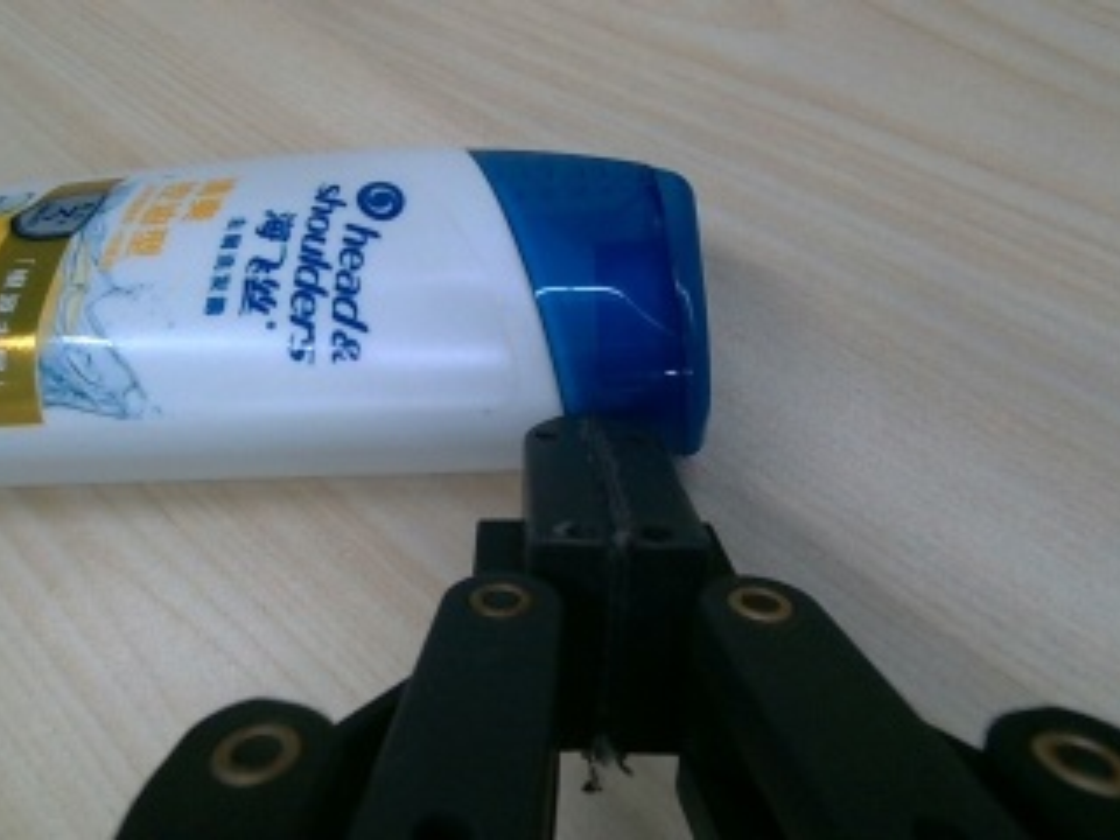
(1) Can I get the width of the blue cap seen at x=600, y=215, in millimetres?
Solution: 23 millimetres
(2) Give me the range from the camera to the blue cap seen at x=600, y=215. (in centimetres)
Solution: 11.0 centimetres
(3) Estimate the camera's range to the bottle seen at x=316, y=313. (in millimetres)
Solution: 109 millimetres
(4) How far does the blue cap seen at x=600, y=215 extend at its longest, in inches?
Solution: 1.9 inches
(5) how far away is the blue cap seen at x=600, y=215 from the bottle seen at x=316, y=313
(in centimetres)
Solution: 4.3 centimetres
